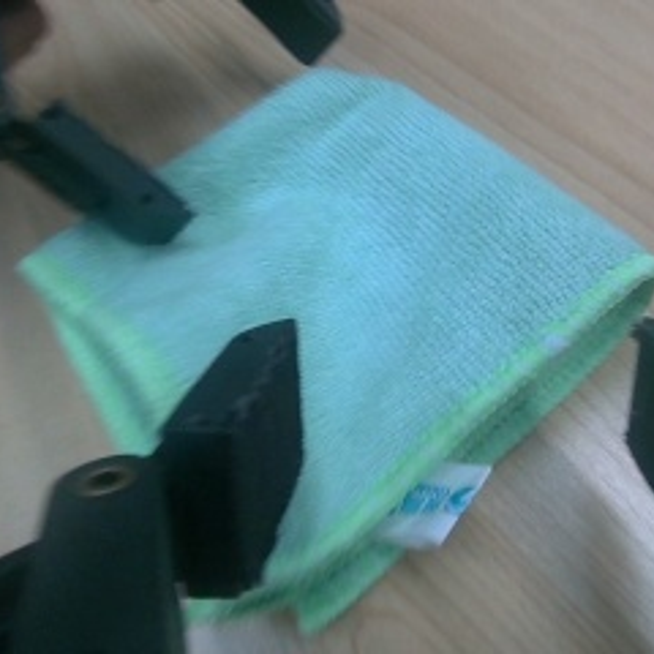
Width of the white tag please.
~0.011 meters.
From end to end, how long is the white tag?
~0.024 meters.
Calculate the distance from the towel at (461, 290) to the white tag at (418, 524).
~0.055 meters.
Give me the range from the camera to the towel.
~0.144 meters.
